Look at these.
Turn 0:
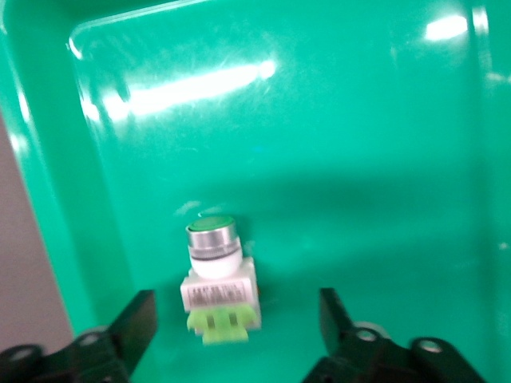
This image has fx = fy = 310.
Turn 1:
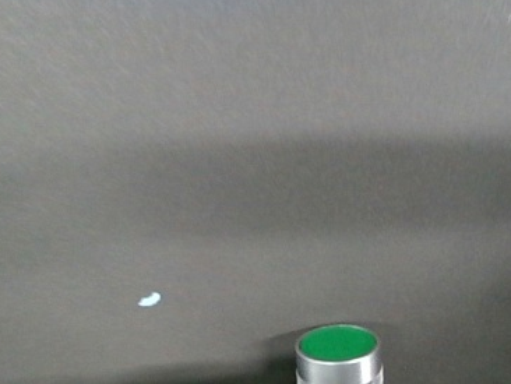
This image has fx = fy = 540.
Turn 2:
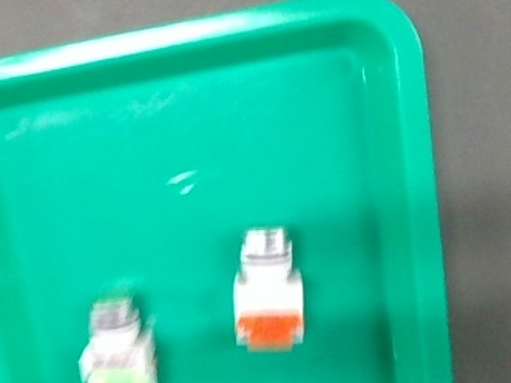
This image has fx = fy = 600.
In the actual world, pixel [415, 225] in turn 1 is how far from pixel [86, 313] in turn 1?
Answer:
Estimated: 10.9cm.
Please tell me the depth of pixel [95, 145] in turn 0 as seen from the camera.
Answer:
About 17.5cm.
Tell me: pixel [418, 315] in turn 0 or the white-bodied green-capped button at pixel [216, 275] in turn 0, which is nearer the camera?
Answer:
The white-bodied green-capped button at pixel [216, 275] in turn 0 is closer.
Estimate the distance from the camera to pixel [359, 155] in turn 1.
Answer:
Pixel [359, 155] in turn 1 sits about 16.8cm away.
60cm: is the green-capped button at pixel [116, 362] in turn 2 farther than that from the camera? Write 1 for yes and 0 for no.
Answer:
0
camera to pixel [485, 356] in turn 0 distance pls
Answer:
Somewhere near 19.1cm.
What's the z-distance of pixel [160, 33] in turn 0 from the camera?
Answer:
Approximately 16.4cm.
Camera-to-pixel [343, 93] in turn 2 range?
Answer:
Depth: 33.7cm.
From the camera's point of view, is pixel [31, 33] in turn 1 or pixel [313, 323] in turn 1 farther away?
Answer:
Pixel [313, 323] in turn 1 is deeper.
